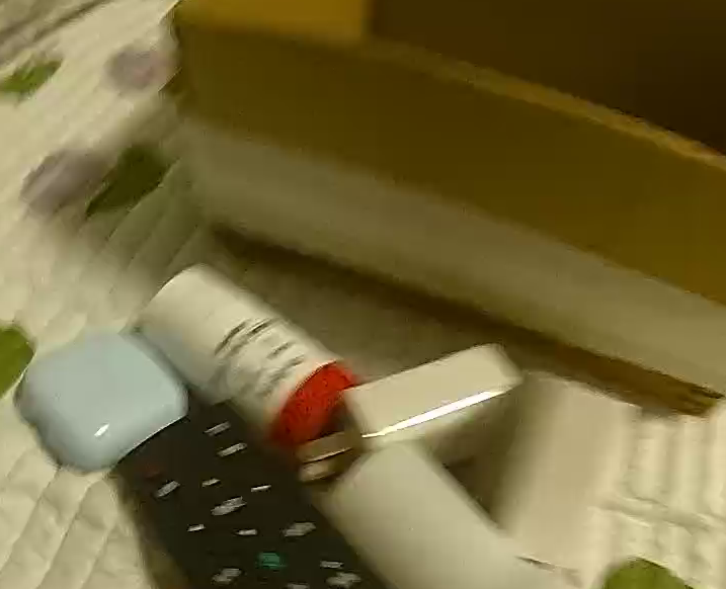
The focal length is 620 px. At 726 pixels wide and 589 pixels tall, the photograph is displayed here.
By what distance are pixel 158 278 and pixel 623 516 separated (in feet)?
0.640

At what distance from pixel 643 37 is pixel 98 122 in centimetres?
27.7

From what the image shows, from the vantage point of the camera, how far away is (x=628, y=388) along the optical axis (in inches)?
8.37

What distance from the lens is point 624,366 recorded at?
20.4 centimetres

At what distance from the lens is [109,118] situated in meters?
0.295

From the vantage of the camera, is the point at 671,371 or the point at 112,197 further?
the point at 112,197

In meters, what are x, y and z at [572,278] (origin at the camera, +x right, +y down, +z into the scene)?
(0.063, -0.007, 0.183)

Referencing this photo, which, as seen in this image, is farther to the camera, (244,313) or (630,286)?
(244,313)

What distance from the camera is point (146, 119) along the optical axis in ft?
0.980

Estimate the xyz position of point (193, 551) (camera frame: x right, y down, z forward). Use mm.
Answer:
(-44, 65, 148)

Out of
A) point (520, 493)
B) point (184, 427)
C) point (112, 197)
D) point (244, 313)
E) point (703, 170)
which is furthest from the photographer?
point (112, 197)

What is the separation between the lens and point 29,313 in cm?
22.0

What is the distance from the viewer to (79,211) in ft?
0.831

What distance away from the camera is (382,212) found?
0.636ft

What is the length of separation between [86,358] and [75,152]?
0.428 ft

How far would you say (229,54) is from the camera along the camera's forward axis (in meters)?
0.170

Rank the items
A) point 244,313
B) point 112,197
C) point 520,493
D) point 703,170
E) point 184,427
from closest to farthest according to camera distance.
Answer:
point 703,170 < point 520,493 < point 184,427 < point 244,313 < point 112,197

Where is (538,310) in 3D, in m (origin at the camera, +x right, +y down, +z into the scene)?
(0.057, 0.003, 0.200)

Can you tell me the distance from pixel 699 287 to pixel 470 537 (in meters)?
0.099

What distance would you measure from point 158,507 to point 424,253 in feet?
0.368

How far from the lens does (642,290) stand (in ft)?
0.576

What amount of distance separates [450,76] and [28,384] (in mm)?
161
